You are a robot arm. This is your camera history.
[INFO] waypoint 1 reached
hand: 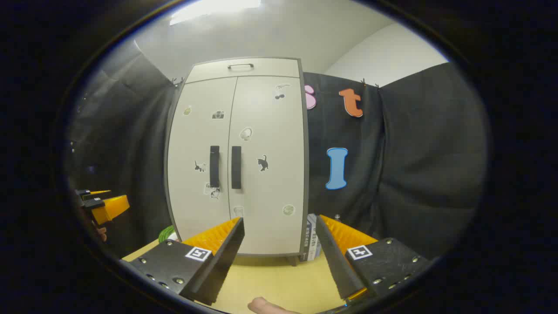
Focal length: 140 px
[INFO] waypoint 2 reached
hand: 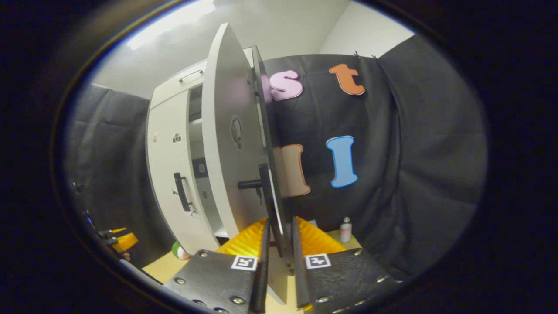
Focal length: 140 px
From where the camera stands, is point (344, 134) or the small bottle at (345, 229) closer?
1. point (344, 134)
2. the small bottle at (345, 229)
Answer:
2
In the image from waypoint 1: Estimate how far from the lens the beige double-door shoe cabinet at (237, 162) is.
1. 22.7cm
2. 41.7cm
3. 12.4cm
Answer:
2
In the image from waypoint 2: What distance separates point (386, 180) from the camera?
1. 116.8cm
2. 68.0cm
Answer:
2
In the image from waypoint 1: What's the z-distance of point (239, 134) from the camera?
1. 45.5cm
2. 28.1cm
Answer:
1
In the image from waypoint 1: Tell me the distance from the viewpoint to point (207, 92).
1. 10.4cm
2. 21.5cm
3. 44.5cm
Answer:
3
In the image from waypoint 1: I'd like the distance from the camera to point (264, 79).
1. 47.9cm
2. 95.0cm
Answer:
1
